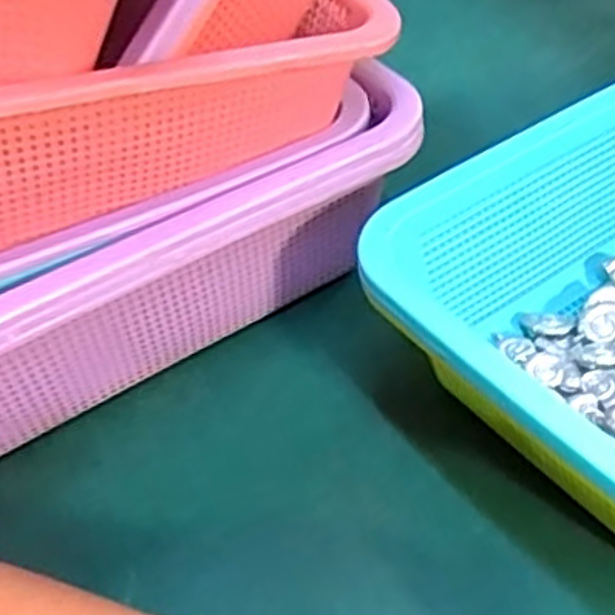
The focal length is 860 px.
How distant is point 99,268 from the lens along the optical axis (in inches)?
12.78

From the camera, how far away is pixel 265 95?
13.28 inches

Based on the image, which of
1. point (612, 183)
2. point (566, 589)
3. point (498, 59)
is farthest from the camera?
point (498, 59)

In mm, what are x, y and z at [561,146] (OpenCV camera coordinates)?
(113, -72, 377)

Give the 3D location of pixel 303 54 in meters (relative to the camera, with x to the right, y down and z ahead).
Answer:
(0.000, -0.092, 0.326)

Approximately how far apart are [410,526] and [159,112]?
178 millimetres

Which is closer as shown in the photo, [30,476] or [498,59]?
[30,476]

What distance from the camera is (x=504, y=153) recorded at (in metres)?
0.365

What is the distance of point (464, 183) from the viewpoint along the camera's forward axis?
13.97 inches

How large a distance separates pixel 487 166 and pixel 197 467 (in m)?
0.175

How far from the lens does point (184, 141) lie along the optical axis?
34.3cm

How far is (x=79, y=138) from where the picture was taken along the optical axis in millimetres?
318

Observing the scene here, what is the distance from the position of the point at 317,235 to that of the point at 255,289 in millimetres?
37

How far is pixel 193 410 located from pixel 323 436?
6.1 cm

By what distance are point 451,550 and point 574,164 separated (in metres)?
0.183

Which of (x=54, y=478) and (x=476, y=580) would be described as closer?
(x=476, y=580)

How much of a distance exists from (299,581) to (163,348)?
0.411 ft

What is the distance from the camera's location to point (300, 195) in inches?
13.88

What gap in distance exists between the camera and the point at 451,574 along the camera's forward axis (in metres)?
0.313

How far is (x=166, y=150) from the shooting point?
1.126ft

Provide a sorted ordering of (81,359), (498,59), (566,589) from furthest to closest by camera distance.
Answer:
(498,59)
(81,359)
(566,589)

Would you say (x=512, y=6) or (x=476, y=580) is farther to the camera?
(x=512, y=6)

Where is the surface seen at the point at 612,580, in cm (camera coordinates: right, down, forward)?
(11.2, 10.0, 29.9)
